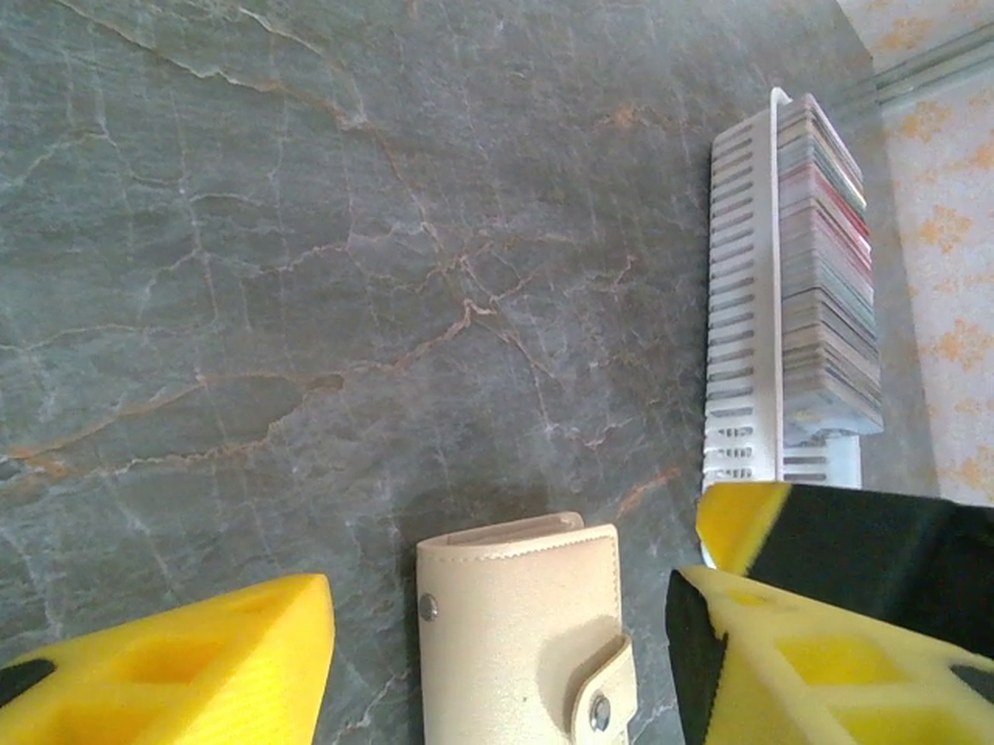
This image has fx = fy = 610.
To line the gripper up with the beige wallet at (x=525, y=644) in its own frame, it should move 0.8 cm to the right and 6.4 cm down.
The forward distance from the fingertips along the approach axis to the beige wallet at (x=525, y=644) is 4.6 cm.
